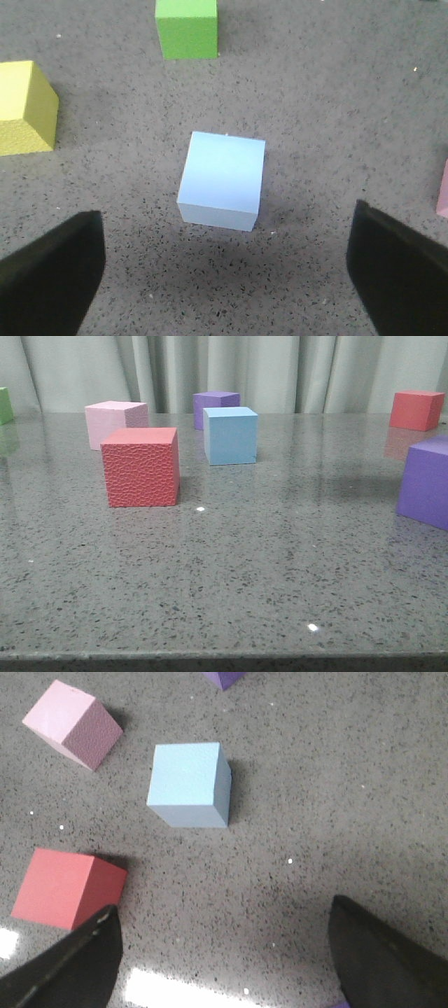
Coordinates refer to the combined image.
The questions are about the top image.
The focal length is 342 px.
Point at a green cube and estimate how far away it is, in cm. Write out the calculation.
Position in the image: (186, 28)
Edges: (157, 29), (218, 29)
Apparent span = 218 - 157 = 61 px
Physical span ~ 6.1 cm
Distance = focal length * physical span / apparent span = 342 * 6.1 / 61 = 34.2 cm
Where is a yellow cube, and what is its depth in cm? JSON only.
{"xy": [25, 105], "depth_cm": 28.7}
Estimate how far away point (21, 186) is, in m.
0.32
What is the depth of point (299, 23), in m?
0.42
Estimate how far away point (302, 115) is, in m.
0.36
